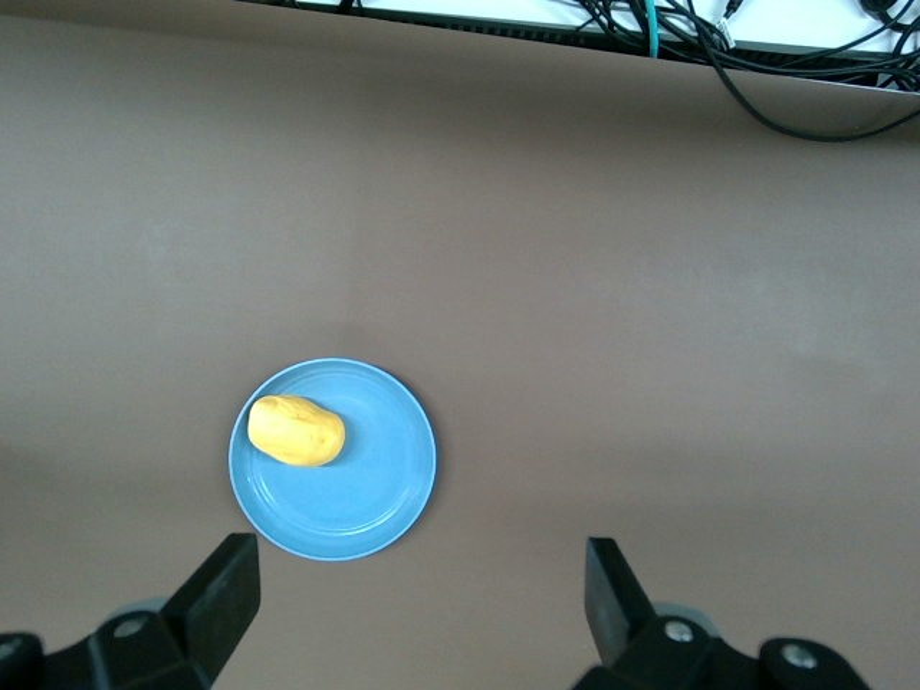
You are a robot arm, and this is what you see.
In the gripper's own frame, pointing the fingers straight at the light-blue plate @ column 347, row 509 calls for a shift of 102 millimetres left and 146 millimetres down.
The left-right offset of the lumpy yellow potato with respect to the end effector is 141 millimetres left.
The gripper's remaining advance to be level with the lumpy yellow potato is 337 millimetres.
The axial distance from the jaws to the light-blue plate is 375 millimetres.
